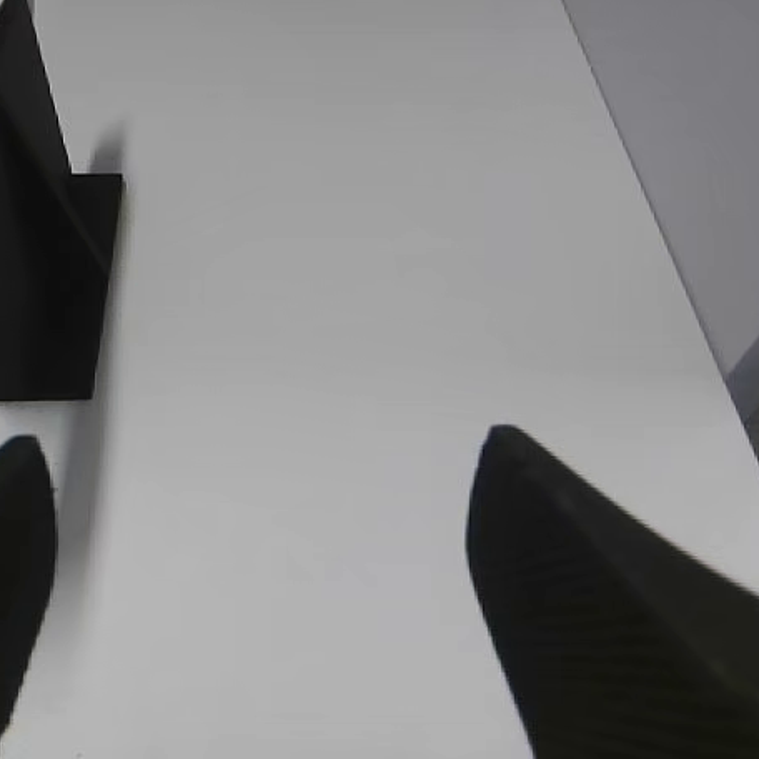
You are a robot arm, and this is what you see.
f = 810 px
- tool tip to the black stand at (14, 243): 11 in
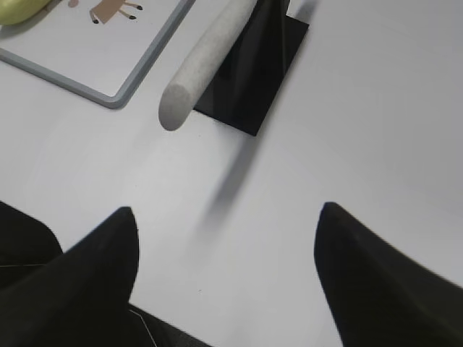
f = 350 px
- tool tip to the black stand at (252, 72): 10 in
